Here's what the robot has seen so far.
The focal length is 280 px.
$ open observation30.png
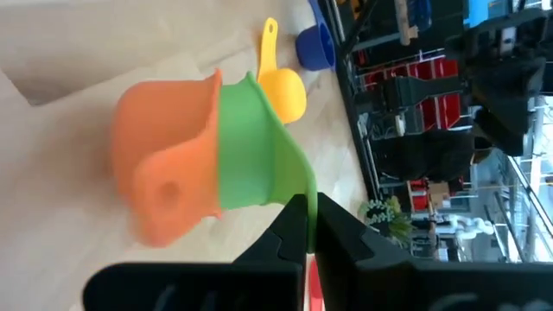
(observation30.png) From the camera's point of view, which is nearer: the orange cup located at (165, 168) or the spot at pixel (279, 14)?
orange cup located at (165, 168)
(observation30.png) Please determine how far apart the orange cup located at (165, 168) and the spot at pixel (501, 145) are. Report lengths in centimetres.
35.2
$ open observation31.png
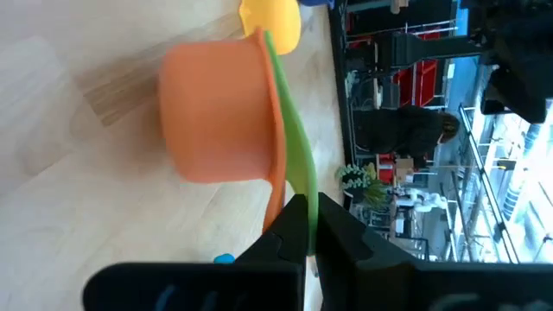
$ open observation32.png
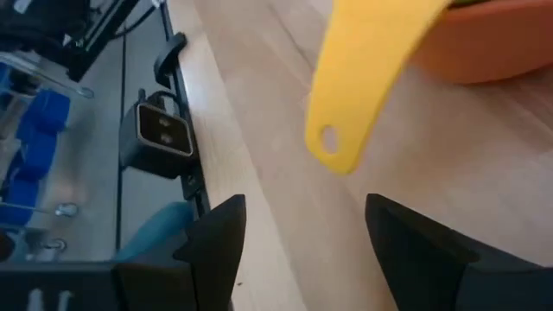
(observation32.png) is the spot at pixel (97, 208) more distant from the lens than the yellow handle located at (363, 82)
Yes
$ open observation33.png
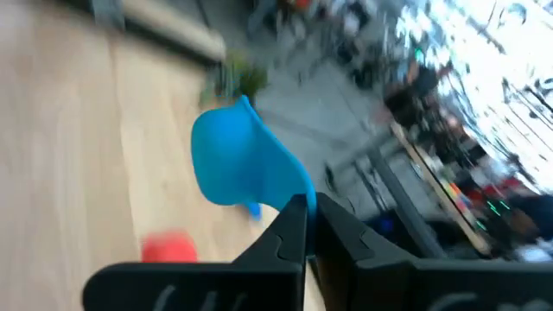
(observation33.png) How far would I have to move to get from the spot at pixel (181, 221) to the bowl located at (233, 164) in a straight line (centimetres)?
25.1
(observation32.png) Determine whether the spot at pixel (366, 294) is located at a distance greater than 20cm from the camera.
No
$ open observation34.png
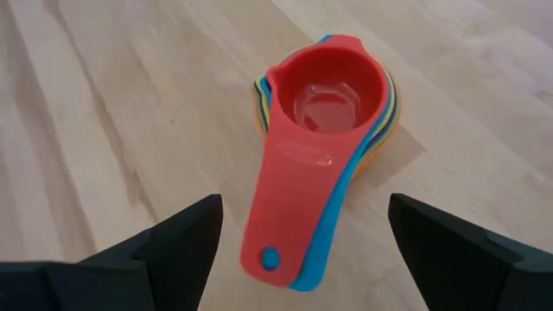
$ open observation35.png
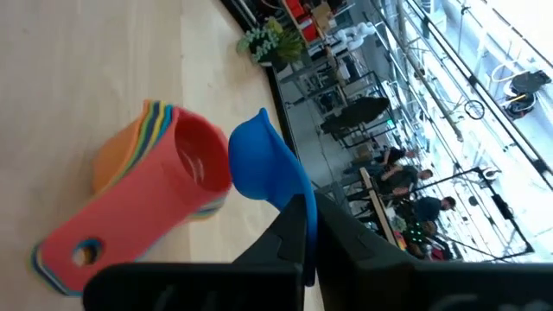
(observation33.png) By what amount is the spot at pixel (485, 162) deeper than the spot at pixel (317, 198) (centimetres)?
283.8
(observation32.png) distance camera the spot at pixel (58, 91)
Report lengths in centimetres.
295.9
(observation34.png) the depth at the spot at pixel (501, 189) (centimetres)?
18.2
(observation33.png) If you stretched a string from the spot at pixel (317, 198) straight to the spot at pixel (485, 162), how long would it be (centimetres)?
358.4
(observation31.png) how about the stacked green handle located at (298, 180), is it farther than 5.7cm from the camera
Yes
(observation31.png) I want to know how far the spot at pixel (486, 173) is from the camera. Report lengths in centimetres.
429.5
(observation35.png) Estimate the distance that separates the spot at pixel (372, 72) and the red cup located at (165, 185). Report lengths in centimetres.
484.7
